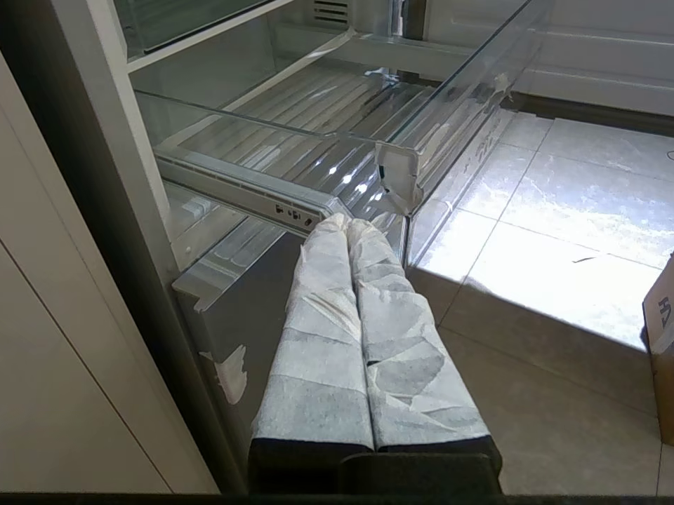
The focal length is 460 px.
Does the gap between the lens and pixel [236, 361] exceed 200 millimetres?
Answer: yes
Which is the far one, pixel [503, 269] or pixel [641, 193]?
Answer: pixel [641, 193]
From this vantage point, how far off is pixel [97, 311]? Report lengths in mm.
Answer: approximately 445 millimetres
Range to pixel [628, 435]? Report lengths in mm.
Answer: approximately 1138 millimetres
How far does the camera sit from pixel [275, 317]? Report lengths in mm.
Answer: approximately 588 millimetres
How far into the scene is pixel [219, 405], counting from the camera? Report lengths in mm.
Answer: approximately 603 millimetres
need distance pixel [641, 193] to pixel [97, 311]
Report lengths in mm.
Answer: approximately 1929 millimetres
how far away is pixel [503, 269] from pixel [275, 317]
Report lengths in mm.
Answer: approximately 1116 millimetres
